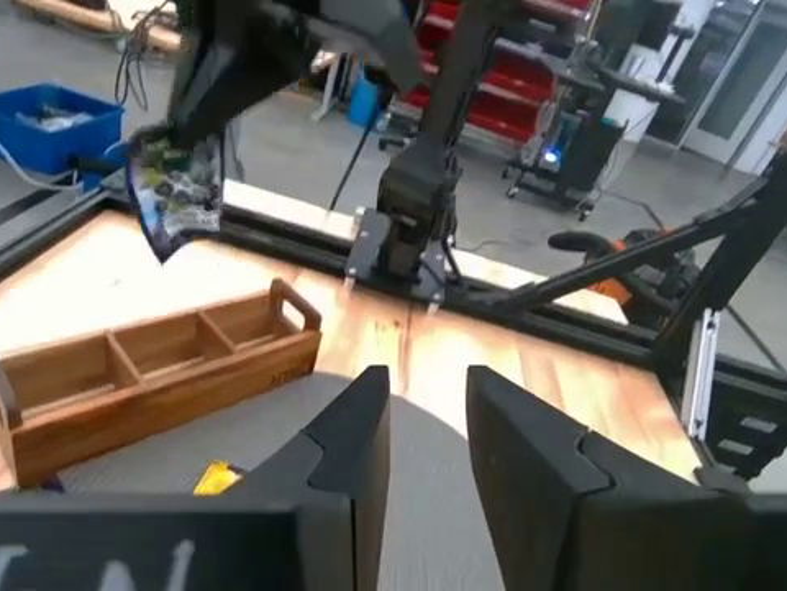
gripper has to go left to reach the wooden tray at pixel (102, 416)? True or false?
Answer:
true
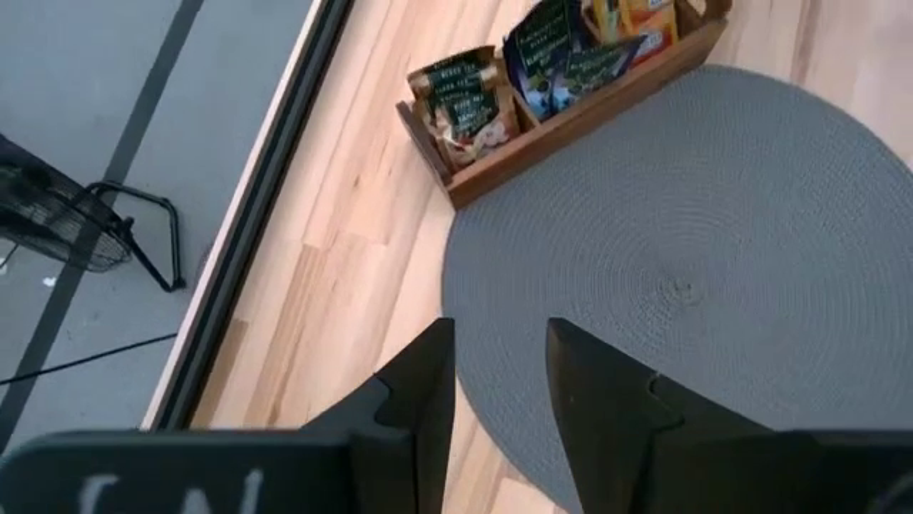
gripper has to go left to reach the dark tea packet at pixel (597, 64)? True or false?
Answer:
false
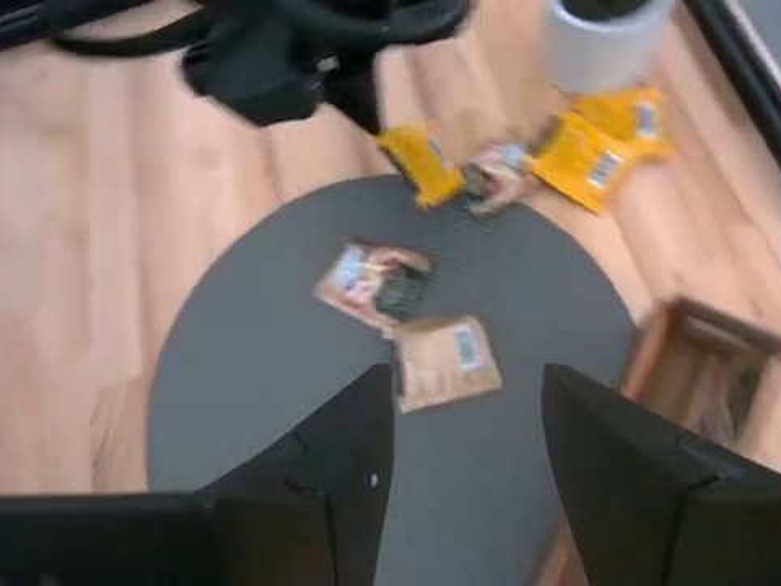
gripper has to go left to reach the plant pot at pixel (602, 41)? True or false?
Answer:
false
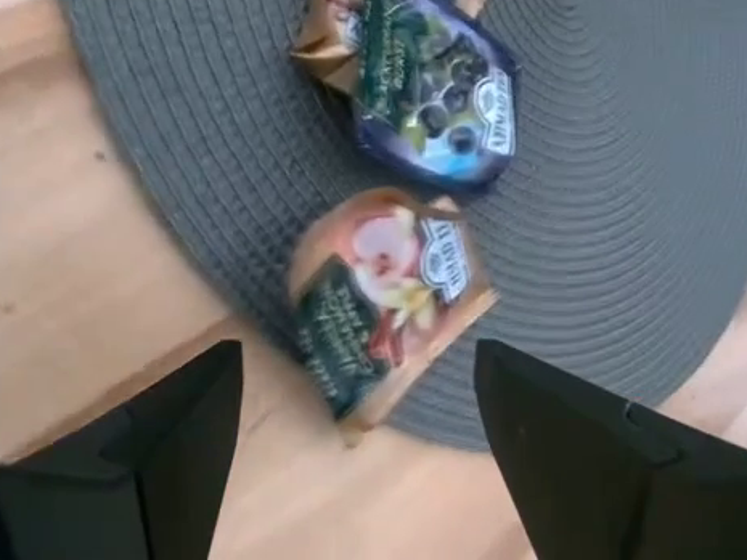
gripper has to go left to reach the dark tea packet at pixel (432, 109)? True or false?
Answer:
false
